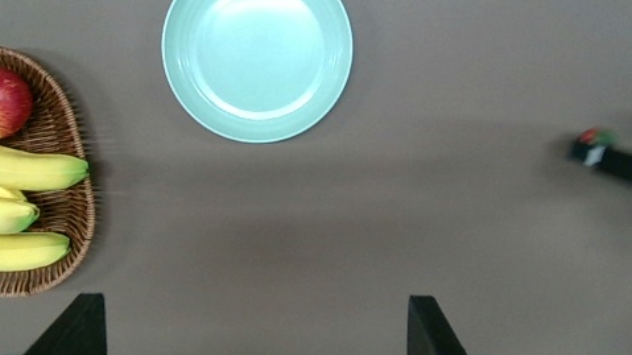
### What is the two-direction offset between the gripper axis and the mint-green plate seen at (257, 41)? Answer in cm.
left by 2.5 cm and up by 10.4 cm

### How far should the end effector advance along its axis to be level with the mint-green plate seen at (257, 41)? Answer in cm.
39.3 cm

